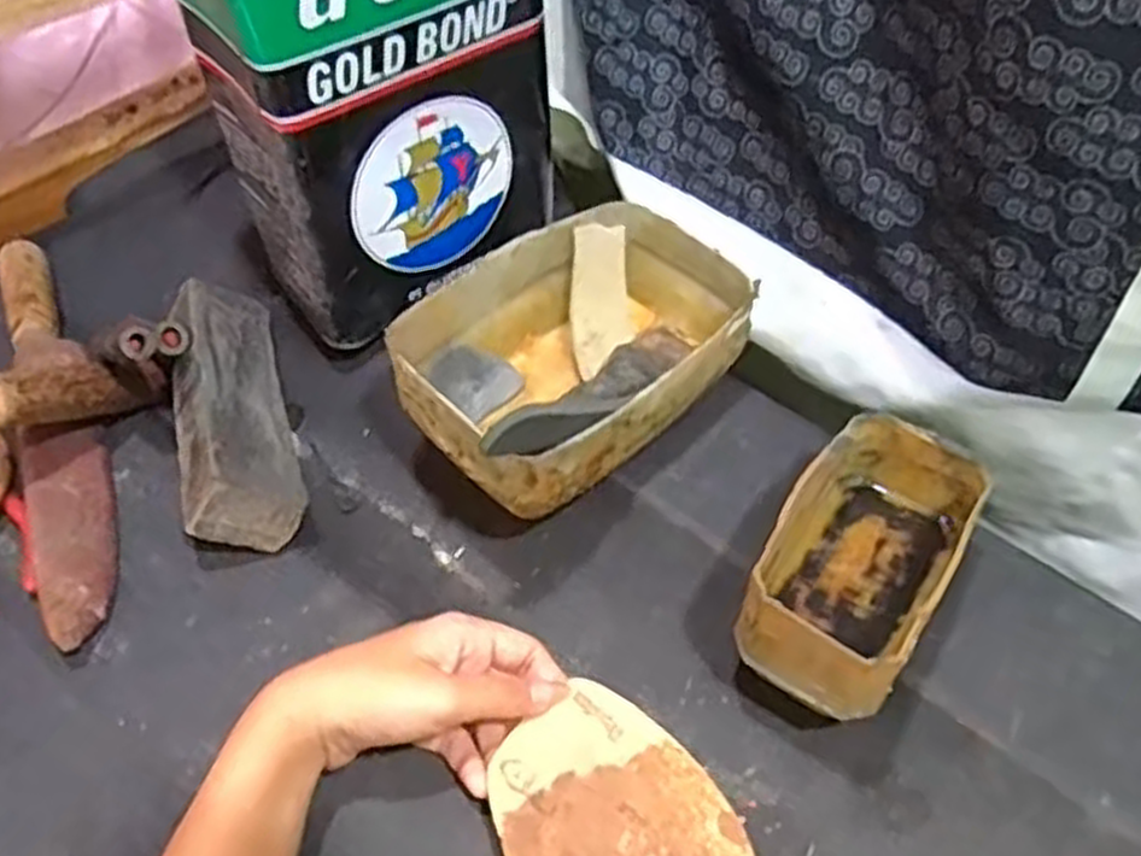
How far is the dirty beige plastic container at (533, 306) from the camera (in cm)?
51.9
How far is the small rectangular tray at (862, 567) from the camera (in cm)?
43.6
